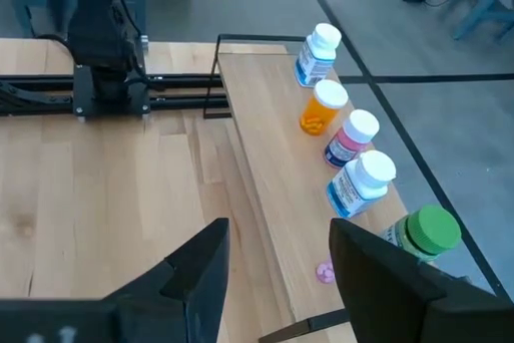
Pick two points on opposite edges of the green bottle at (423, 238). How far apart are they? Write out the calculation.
Physical span ≈ 4.5 cm
Edge pixels: (410, 214), (435, 258)
Apparent span = √((435 - 410)² + (258 - 214)²) = 51 px
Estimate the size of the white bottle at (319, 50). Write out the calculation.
Physical span ≈ 9.4 cm
Edge pixels: (305, 86), (330, 24)
Apparent span = √((330 - 305)² + (86 - 24)²) = 67 px
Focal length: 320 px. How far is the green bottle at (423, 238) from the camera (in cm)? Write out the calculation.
Depth = focal length · physical span / apparent span = 320 · 4.5 / 51 = 28.2 cm
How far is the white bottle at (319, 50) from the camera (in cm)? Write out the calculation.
Depth = focal length · physical span / apparent span = 320 · 9.4 / 67 = 44.9 cm
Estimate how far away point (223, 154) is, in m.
0.586
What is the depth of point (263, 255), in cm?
50.3
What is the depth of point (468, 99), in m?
2.194
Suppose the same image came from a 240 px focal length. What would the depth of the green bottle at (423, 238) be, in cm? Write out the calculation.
Depth = focal length · physical span / apparent span = 240 · 4.5 / 51 = 21.2 cm
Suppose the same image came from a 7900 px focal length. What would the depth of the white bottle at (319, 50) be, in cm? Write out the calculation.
Depth = focal length · physical span / apparent span = 7900 · 9.4 / 67 = 1108.4 cm
